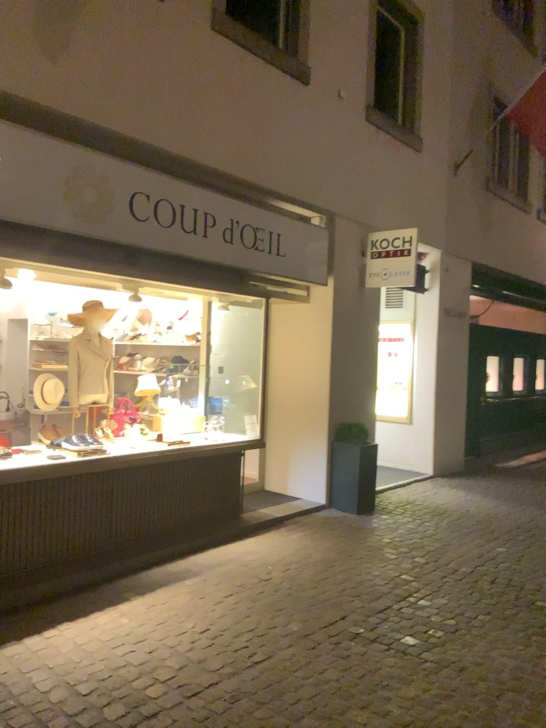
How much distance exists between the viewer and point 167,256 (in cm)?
474

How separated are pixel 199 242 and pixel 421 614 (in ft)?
10.4

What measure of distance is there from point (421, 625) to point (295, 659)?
34.7 inches

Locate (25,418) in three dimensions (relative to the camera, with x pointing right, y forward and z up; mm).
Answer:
(-1959, 4805, -493)

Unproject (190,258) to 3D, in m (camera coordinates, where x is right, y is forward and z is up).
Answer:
(-0.66, 4.89, 0.79)

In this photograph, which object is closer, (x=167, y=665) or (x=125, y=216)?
(x=167, y=665)

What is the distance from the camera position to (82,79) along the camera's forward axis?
4012 millimetres

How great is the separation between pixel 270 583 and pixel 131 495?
131cm

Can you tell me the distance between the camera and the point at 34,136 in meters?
3.81

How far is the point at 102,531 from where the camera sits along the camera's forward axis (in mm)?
4645

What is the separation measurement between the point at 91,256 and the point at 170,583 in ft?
7.71

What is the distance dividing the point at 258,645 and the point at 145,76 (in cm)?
388

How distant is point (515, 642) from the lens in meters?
3.42

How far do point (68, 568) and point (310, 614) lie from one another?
5.60 ft

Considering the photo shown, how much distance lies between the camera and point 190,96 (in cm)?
467

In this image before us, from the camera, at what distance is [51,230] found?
3.95 meters

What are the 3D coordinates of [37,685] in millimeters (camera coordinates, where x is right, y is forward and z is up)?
(-1132, 2910, -1586)

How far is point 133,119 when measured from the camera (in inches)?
171

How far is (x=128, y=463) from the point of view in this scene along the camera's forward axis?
15.2ft
